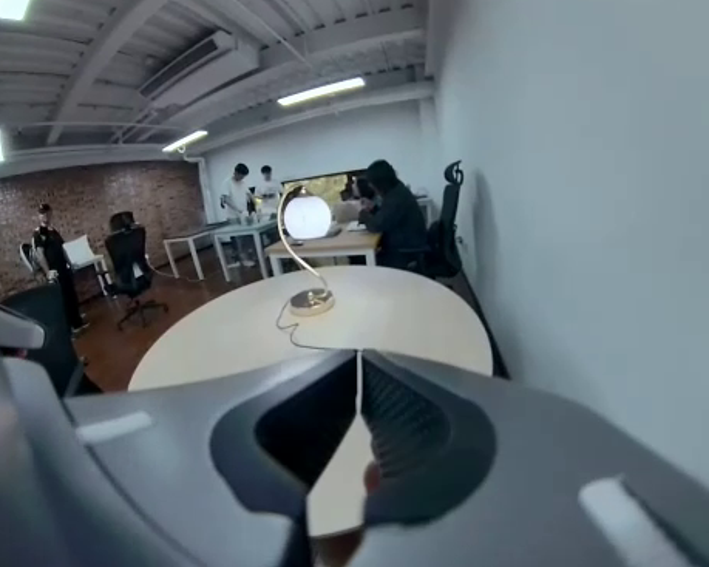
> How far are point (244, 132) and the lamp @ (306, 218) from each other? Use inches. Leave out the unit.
159.5
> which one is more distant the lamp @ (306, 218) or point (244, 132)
point (244, 132)
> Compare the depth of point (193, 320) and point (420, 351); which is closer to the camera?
point (420, 351)
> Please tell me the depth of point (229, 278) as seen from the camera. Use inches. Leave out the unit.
122.6
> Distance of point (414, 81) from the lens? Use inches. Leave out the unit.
99.6
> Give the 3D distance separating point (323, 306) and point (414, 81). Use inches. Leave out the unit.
142.4
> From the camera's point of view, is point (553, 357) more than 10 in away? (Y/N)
Y
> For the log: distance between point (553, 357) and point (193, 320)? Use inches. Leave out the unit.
47.5
